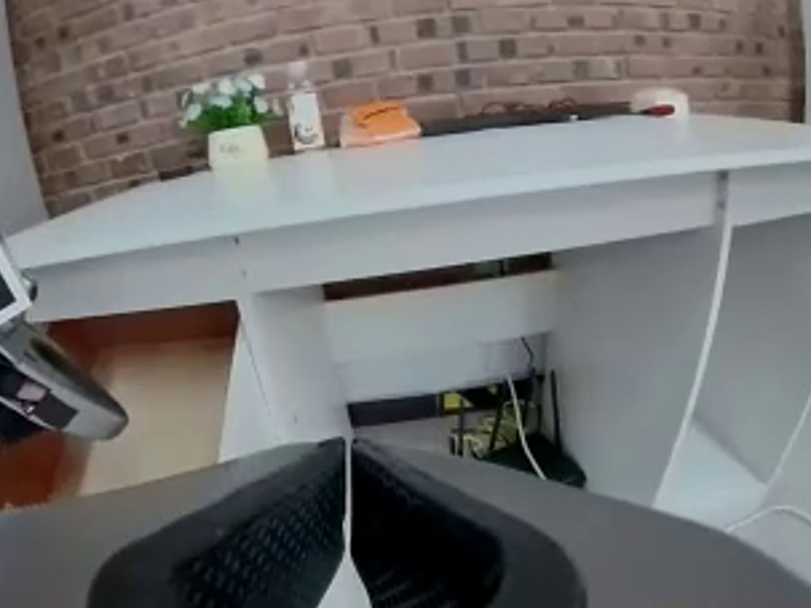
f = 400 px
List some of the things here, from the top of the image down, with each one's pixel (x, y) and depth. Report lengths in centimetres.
- white roll: [662, 103]; 68.9 cm
- clear plastic bottle: [303, 108]; 77.0 cm
- potted plant: [231, 113]; 76.6 cm
- orange packet: [384, 121]; 77.5 cm

